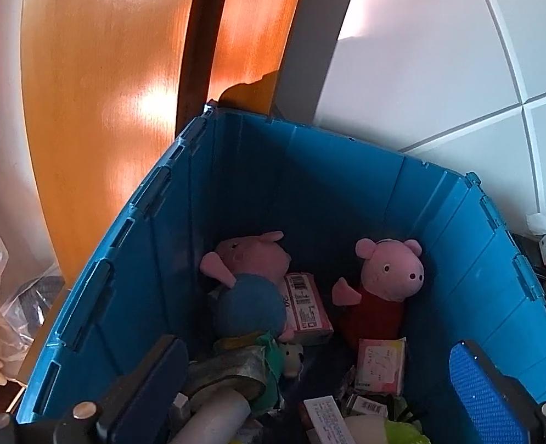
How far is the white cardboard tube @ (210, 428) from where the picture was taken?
roughly 276 mm
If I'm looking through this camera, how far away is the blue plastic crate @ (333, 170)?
roughly 476 mm
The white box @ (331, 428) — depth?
roughly 316 mm
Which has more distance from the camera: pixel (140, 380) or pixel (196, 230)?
pixel (196, 230)
